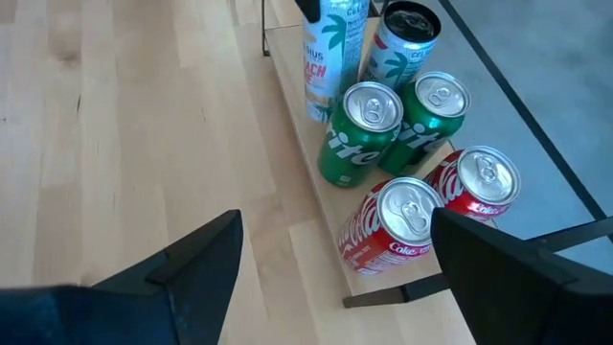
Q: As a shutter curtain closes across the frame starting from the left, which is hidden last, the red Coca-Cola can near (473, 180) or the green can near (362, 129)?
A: the red Coca-Cola can
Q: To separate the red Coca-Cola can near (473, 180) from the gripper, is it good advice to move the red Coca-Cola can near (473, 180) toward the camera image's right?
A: yes
